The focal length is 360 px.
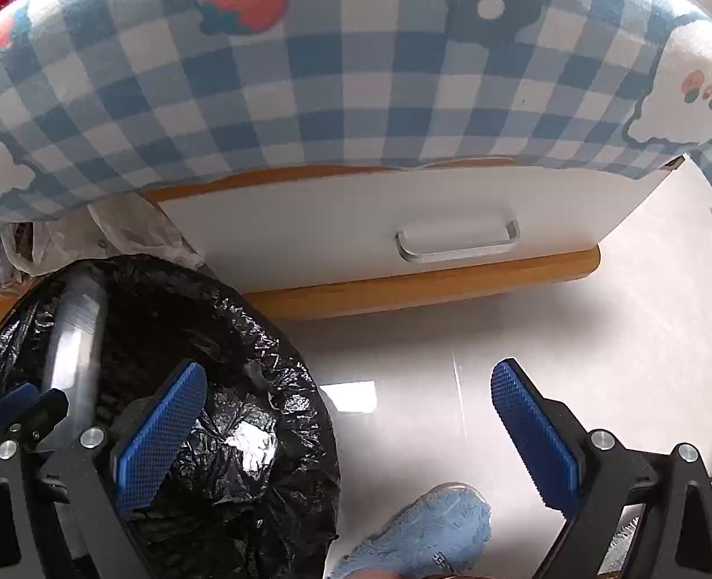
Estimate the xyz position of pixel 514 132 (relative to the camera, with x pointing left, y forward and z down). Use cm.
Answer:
(-6.1, 11.7, -5.9)

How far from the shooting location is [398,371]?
46.8cm

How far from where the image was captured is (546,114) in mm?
107

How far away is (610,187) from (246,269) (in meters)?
0.307

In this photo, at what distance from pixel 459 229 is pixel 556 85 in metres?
0.170

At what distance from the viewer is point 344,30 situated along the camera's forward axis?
7.4cm

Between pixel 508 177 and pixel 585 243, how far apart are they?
193mm

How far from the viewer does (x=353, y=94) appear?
96 millimetres

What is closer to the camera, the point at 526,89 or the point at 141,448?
the point at 141,448

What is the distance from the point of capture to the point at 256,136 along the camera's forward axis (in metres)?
0.108

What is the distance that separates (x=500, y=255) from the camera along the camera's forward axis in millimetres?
320

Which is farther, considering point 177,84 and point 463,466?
point 463,466

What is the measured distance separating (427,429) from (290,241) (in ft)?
1.068

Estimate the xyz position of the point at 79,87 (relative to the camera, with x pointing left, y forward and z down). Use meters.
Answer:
(0.082, 0.068, -0.058)

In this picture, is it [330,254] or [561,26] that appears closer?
[561,26]

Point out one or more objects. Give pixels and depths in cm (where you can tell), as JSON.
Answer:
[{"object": "white drawer", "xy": [459, 236], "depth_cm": 26.4}, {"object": "lid", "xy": [76, 346]}, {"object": "blue checked cloth", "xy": [344, 81], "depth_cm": 9.1}, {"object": "blue slipper", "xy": [424, 536], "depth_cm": 34.4}]

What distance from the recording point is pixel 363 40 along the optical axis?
7.8 cm

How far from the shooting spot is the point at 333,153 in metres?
0.124
